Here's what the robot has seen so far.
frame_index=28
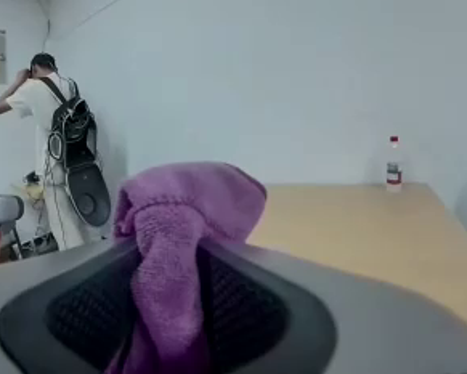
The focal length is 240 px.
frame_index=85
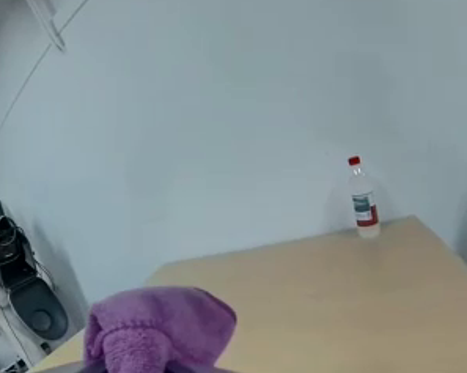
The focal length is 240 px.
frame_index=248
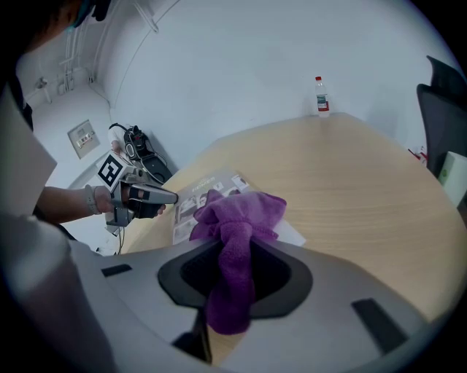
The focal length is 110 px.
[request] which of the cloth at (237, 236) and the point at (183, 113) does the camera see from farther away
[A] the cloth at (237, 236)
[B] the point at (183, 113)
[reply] B
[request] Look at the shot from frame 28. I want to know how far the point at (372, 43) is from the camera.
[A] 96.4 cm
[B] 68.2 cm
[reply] A
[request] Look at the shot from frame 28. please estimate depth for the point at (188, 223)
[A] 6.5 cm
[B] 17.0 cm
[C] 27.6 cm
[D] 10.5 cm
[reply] D
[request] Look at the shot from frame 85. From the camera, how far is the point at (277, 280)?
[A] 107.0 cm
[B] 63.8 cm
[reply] B
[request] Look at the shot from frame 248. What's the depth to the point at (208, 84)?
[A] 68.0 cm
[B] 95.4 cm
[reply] A
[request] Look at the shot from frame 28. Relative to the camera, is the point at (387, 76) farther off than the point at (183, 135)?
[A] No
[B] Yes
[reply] A
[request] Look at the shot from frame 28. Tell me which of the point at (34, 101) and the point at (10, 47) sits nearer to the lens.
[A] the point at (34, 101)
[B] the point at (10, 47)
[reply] A
